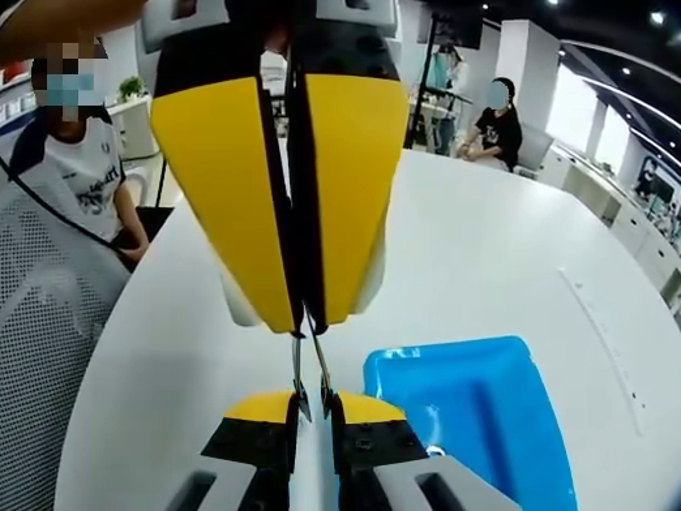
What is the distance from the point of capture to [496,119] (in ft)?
5.293

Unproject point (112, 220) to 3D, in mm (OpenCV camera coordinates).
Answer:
(-631, -107, 574)

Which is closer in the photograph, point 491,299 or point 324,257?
point 324,257

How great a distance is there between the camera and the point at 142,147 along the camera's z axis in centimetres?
240.7

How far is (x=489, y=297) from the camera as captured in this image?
0.881 feet

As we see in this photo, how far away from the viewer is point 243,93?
0.042 metres

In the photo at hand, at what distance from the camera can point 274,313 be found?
0.178ft

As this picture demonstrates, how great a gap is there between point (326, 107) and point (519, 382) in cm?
20.1

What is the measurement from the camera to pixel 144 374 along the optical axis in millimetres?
152

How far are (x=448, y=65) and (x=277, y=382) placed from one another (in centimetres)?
195.7

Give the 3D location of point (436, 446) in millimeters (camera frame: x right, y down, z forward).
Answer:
(67, 125, 143)

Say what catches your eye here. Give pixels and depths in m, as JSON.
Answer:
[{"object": "blue container", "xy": [485, 408], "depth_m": 0.165}]

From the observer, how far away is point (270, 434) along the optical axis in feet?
0.228

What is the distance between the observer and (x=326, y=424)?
0.154 m

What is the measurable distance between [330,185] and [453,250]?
1.024ft

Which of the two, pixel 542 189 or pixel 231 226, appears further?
pixel 542 189

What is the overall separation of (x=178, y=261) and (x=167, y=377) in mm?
133

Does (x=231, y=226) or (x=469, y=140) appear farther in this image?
(x=469, y=140)
